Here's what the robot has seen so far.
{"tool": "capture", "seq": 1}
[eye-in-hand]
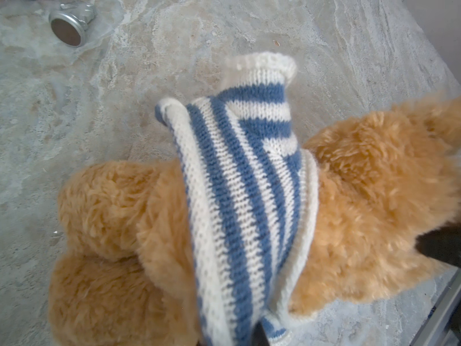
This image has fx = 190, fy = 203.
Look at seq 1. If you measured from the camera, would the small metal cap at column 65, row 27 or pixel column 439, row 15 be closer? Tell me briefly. Should be the small metal cap at column 65, row 27.
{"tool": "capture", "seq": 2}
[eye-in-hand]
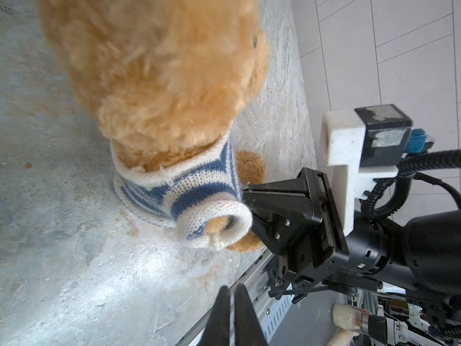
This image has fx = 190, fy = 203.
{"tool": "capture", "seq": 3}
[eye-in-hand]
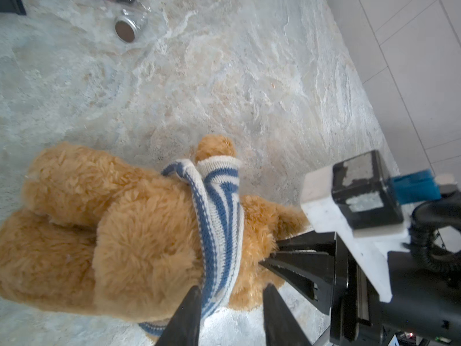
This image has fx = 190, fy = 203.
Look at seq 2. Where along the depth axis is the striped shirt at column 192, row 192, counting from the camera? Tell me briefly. 8.9 cm.
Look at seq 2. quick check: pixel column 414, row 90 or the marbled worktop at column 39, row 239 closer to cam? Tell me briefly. The marbled worktop at column 39, row 239, I think.
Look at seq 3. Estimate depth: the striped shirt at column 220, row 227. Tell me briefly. Somewhere near 15.4 cm.
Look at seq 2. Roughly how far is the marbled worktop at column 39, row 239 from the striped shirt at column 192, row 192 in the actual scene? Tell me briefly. Around 14.8 cm.
